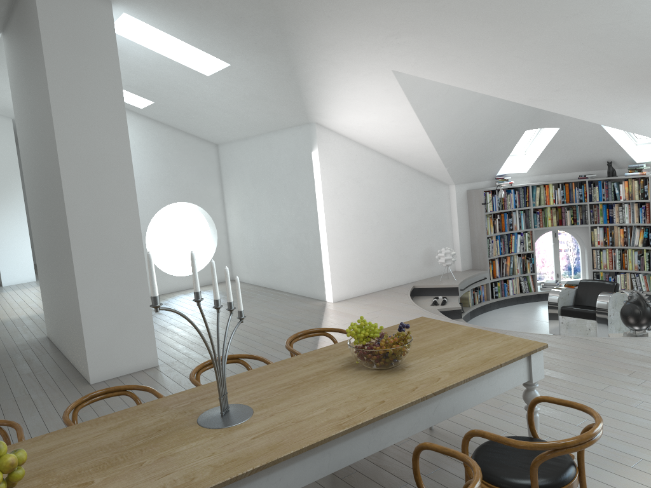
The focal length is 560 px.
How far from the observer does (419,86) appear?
20.5 feet

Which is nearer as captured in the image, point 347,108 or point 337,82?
point 337,82

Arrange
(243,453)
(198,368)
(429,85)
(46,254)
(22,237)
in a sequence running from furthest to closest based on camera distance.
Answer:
(22,237), (46,254), (429,85), (198,368), (243,453)

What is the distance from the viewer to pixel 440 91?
6.52 metres

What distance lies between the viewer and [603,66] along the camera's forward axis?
15.4 feet

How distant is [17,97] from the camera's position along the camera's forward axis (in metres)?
7.14

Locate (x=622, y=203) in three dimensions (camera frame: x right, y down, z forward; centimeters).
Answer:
(498, -40, 946)

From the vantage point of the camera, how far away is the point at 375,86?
625 centimetres

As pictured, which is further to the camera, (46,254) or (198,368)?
(46,254)

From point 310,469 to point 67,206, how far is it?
13.8 feet

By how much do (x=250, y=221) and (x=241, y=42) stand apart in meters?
4.51

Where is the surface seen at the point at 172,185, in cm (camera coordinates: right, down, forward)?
(-278, -75, 1024)

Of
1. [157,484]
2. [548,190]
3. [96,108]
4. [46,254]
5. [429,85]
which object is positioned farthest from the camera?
[548,190]

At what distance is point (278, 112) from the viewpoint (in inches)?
312

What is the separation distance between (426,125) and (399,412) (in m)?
5.06

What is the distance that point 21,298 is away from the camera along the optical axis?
11.1m

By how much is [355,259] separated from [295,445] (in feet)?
20.2

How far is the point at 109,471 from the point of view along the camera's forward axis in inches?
88.4

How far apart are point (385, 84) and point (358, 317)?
296 cm

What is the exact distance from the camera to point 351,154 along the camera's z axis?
329 inches

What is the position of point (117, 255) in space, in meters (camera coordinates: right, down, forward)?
(-2.15, 0.30, 5.82)

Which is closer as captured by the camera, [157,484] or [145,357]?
[157,484]

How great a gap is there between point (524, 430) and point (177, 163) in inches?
315
